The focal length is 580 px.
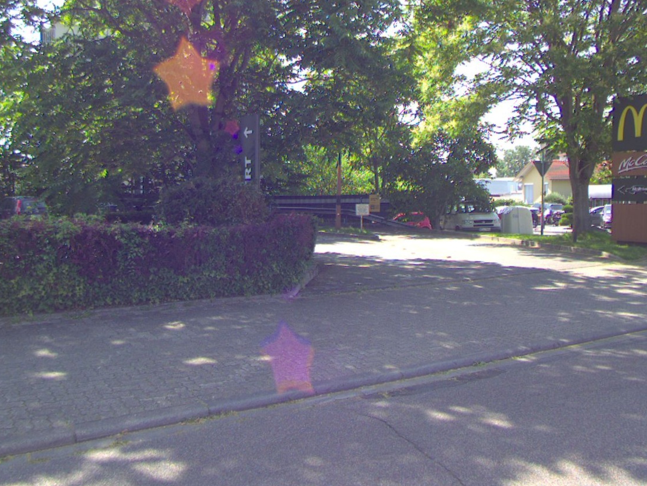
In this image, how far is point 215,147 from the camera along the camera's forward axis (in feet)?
40.0

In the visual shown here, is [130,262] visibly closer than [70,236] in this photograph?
No

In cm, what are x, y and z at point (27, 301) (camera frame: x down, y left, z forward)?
(69, 356, 666)

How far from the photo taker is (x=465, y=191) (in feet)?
90.8

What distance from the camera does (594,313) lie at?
864 cm

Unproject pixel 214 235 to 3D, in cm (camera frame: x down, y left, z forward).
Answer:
(-10, 156, 811)

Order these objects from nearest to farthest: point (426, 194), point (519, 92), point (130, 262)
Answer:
point (130, 262) < point (519, 92) < point (426, 194)

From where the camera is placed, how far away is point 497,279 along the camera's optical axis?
1115 centimetres

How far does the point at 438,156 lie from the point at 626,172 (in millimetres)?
11758

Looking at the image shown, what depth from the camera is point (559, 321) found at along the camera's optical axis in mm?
7997

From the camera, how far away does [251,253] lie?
8.54 metres

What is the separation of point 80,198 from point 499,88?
13886 millimetres

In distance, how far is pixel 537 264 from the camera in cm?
1358

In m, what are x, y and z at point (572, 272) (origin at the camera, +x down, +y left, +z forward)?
(0.55, -5.09, 12.62)

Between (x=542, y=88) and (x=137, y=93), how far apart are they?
44.7ft

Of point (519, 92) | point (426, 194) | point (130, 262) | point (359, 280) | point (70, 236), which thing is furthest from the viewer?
point (426, 194)

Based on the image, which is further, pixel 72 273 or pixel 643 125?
pixel 643 125

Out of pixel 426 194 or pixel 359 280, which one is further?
pixel 426 194

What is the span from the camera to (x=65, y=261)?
6.85 m

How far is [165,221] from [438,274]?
18.1 feet

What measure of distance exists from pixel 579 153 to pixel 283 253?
15372 millimetres

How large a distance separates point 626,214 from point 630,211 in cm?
15

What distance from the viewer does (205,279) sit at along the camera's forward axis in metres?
8.13
